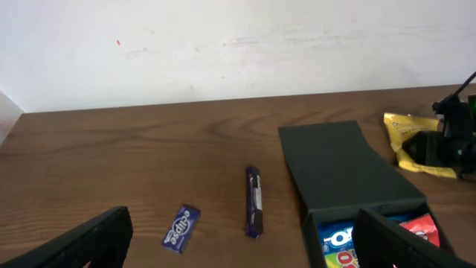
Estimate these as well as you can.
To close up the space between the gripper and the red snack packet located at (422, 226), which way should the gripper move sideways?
right
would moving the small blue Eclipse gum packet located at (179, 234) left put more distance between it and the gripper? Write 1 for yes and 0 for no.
1
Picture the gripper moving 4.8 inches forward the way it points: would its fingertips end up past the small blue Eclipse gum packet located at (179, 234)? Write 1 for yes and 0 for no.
0
